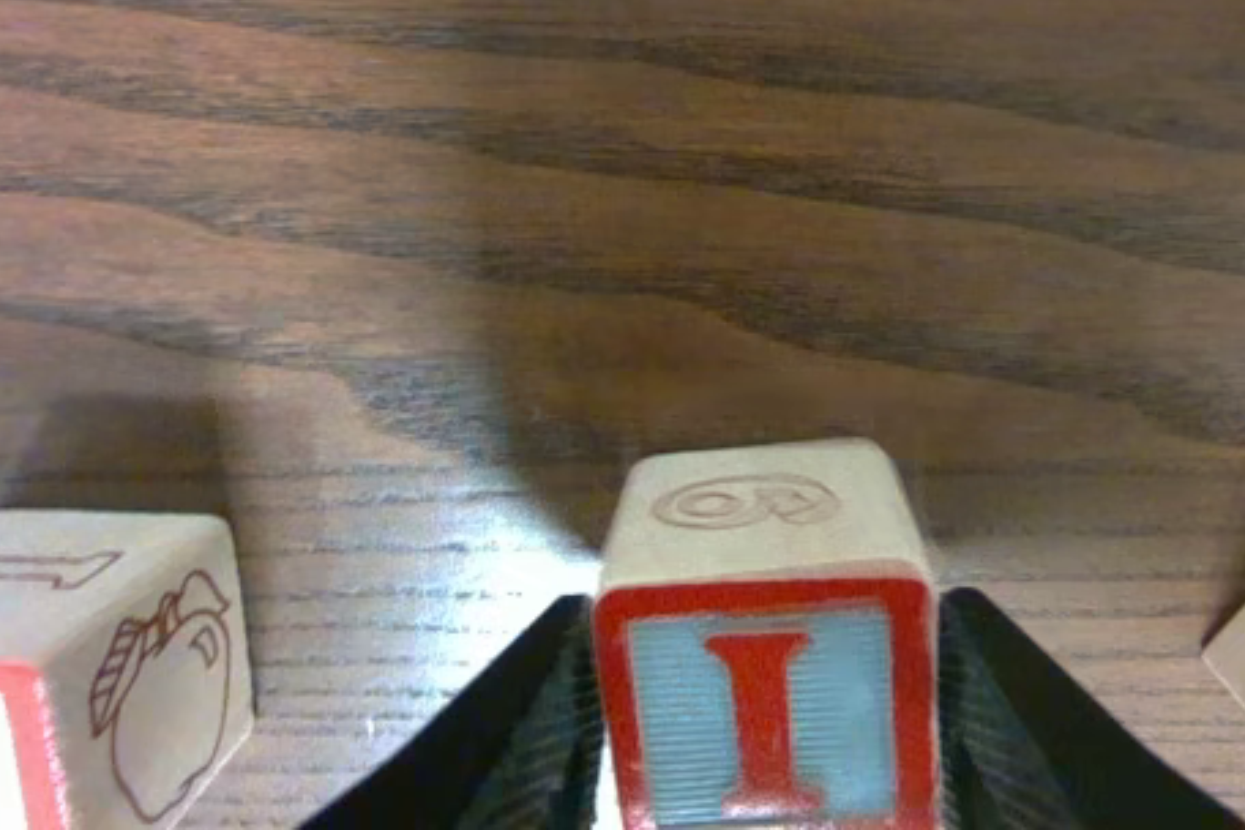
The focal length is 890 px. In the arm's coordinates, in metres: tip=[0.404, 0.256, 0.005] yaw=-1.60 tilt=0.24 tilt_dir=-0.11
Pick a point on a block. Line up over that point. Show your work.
Block: at (768, 593)
Spot straight below the gripper: (753, 660)
Gap right in the image ≈ 0.002 m
Gap up in the image ≈ 0.016 m
Image right, in the arm's axes = (cos(yaw), sin(yaw)) = (cos(-1.60), sin(-1.60)) = (-0.029, -1.000)
Image up, in the arm's axes = (-sin(yaw), cos(yaw)) = (1.000, -0.029)
Move = gap right * image right + gap up * image up = 0.002 * (-0.029, -1.000) + 0.016 * (1.000, -0.029) = (0.016, -0.002) m
Goal = tip + move = (0.404, 0.256) + (0.016, -0.002) = (0.420, 0.254) m
Distance to move = sqrt(0.016^2 + (-0.002)^2) = 0.016 m
Lined up already (within 0.02 m)? 0.016 < 0.02, so yes
